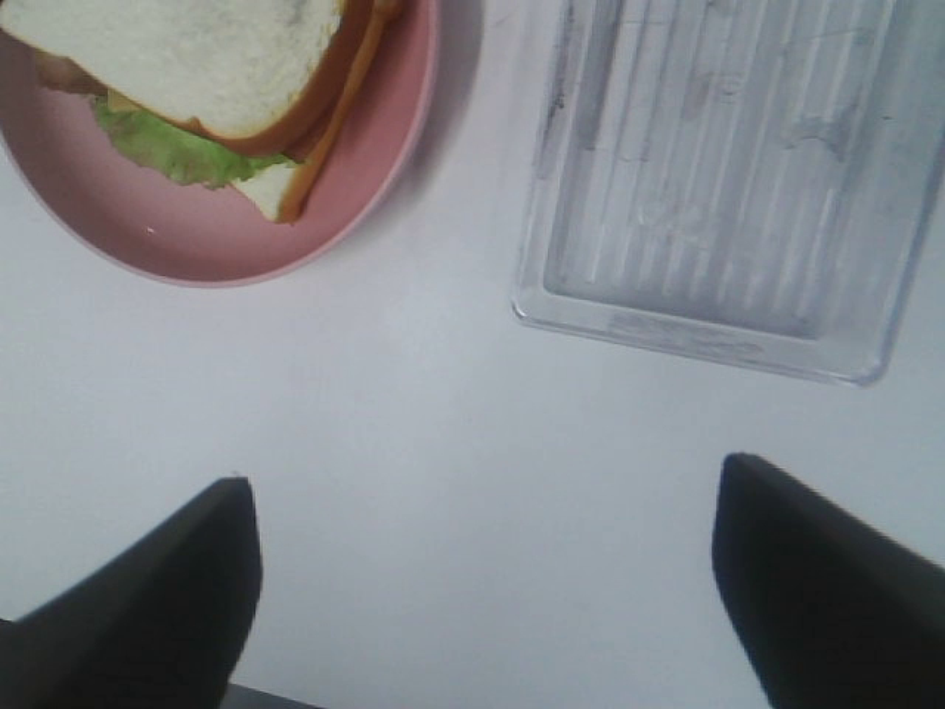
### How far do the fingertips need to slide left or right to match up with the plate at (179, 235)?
left by 12.8 centimeters

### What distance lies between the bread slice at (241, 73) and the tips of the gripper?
~21.2 centimeters

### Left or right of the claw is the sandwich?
left

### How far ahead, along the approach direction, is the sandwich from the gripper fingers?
~18.6 centimeters

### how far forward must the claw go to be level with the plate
~23.2 centimeters

